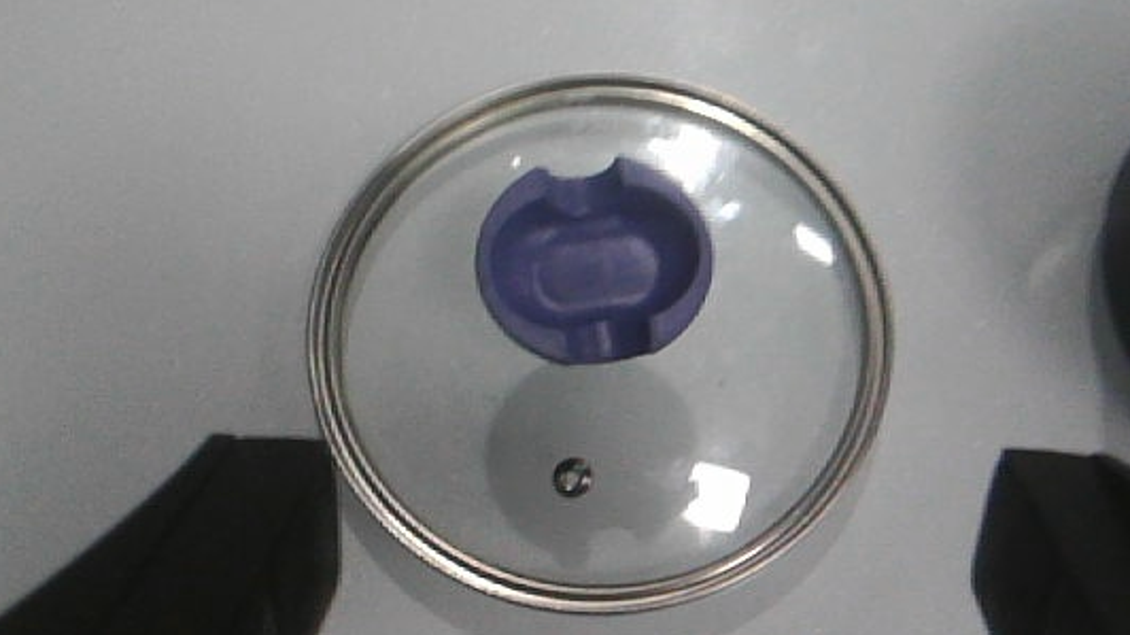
The width of the lid at (600, 328) is 0.173 metres.
The lid at (600, 328) has a depth from the camera of 0.265 metres.
